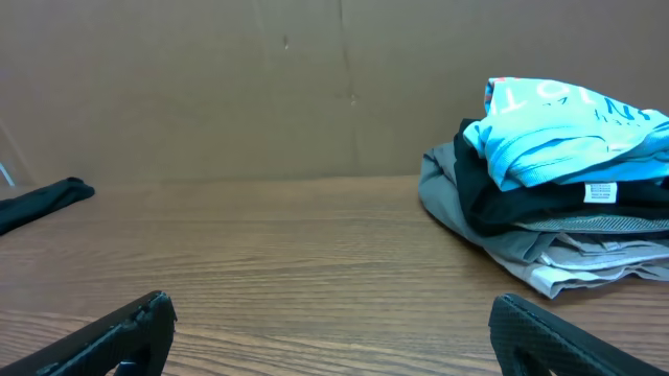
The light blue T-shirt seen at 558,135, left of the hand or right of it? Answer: Right
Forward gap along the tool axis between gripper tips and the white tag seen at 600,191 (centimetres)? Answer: About 20.0 centimetres
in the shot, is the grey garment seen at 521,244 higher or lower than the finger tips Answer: Higher
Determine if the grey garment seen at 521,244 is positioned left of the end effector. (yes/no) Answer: No
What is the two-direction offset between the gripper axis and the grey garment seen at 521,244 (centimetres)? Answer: 18.2 centimetres right; 11.6 centimetres down
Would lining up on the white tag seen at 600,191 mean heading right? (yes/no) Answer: Yes
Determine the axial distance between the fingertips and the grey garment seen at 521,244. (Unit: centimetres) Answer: About 20.3 centimetres
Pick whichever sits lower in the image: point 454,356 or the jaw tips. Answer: Point 454,356
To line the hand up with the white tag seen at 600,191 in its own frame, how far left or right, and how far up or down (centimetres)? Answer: 23.8 centimetres right; 5.7 centimetres down
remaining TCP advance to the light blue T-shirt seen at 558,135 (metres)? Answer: About 0.242 metres
